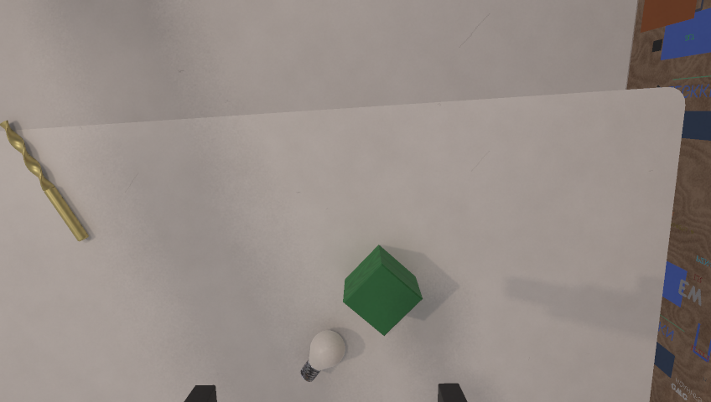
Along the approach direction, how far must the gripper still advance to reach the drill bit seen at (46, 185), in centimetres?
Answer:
15.0
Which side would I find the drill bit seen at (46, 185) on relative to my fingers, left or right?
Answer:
left
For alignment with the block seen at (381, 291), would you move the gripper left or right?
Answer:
right
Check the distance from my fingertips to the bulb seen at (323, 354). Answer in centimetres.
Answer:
15.1
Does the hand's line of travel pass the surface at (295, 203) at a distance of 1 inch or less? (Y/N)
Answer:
N
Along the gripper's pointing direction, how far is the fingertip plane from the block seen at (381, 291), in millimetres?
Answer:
120
